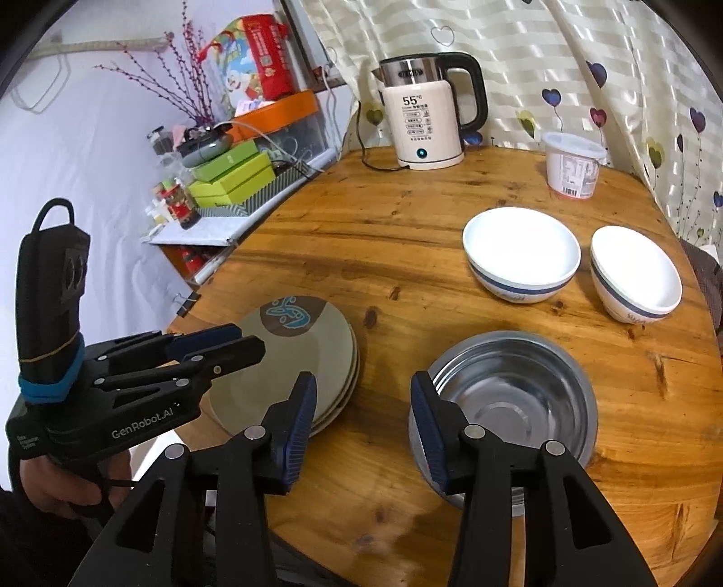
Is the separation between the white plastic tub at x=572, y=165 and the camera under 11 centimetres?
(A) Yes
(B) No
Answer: B
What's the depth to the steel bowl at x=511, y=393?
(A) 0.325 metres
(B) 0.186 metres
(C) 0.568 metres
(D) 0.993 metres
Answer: B
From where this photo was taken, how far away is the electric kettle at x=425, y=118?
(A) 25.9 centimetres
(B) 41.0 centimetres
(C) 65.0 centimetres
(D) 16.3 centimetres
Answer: B
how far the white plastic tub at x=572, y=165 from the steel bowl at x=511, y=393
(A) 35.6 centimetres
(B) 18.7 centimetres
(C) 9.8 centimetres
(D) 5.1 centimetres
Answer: A
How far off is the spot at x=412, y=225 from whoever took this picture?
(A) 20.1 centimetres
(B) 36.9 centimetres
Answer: B
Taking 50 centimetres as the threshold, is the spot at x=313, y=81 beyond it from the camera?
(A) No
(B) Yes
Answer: B
